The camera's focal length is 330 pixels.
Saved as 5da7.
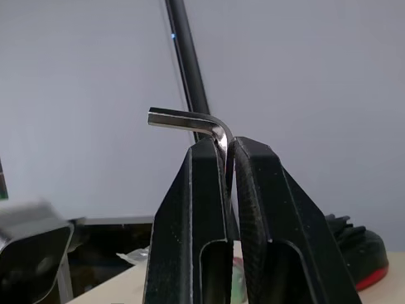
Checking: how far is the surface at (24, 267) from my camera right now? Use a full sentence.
The scene depth at the surface at (24, 267) is 12.6 cm.
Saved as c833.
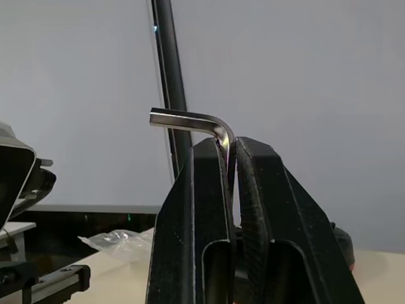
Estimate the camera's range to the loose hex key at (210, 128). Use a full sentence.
Along the camera's viewing axis, the loose hex key at (210, 128) is 10.1 cm out.
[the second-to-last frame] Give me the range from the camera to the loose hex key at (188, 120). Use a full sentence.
From the lens, the loose hex key at (188, 120) is about 10.2 cm away.
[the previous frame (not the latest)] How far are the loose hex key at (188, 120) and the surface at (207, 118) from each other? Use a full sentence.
The 3D distance between the loose hex key at (188, 120) and the surface at (207, 118) comes to 0.6 cm.
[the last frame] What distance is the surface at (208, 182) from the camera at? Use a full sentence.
Measured from the camera, the surface at (208, 182) is 7.2 cm away.
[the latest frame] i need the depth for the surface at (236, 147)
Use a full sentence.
Looking through the camera, the surface at (236, 147) is about 9.4 cm away.
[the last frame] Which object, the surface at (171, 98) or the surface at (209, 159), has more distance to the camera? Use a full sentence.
Between the surface at (171, 98) and the surface at (209, 159), the greater distance from the camera belongs to the surface at (171, 98).
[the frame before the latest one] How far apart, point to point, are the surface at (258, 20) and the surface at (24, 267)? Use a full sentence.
As the crow flies, the surface at (258, 20) to the surface at (24, 267) is 81.6 cm.
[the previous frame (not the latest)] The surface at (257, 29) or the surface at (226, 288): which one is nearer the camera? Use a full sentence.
When the surface at (257, 29) and the surface at (226, 288) are compared by distance to the camera, the closer is the surface at (226, 288).
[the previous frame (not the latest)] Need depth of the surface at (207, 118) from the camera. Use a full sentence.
The distance from the camera to the surface at (207, 118) is 10.3 cm.
